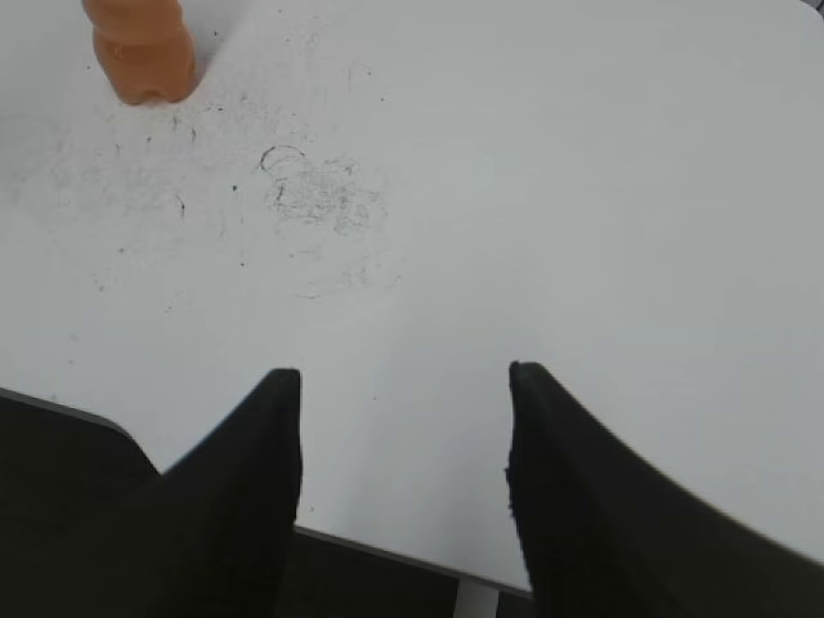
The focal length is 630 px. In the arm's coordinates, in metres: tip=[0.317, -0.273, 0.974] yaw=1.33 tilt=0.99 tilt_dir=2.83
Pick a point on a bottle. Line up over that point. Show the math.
Bottle: pixel (144, 48)
Where the gripper would land: (353, 584)
Gap right in the image ≈ -0.140 m
Gap up in the image ≈ 0.289 m
Image right, in the arm's axes = (cos(yaw), sin(yaw)) = (cos(1.33), sin(1.33)) = (0.238, 0.971)
Image up, in the arm's axes = (-sin(yaw), cos(yaw)) = (-0.971, 0.238)
Move = gap right · image right + gap up · image up = -0.140 · (0.238, 0.971) + 0.289 · (-0.971, 0.238) = (-0.314, -0.067) m
Target = tip + move = (0.317, -0.273) + (-0.314, -0.067) = (0.003, -0.340) m
Length of the move = √((-0.314)² + (-0.067)²) = 0.321 m
Lined up before moving (within 0.02 m)? 0.321 ≥ 0.02, so no
